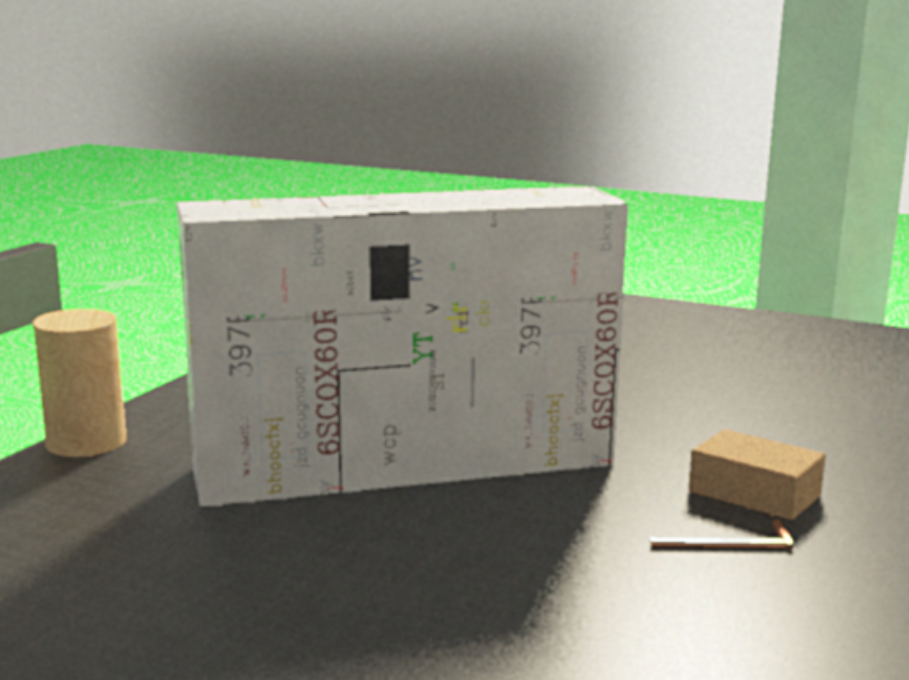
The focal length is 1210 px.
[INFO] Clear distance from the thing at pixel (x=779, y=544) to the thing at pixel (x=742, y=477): 1.1 centimetres
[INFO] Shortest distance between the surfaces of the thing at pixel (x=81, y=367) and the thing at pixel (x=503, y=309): 6.3 centimetres
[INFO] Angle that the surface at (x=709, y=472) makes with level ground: 90 deg
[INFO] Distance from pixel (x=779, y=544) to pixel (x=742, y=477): 5.7 centimetres
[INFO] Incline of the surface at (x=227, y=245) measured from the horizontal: 90 deg
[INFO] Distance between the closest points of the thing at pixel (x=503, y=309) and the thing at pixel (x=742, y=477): 5.4 centimetres
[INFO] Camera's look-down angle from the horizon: 17 deg
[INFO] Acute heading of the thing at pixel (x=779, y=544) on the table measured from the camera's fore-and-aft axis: 90 deg
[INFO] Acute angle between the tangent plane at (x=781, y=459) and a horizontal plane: 0 deg
